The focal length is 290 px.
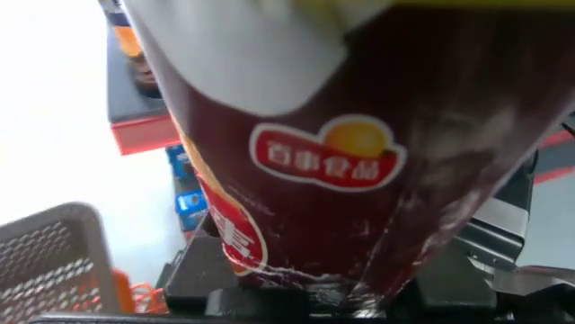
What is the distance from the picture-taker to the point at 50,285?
357mm

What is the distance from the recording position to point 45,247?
352 millimetres

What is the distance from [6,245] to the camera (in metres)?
0.325

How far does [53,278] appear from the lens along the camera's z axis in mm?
361

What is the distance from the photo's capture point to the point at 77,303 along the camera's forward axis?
354 mm
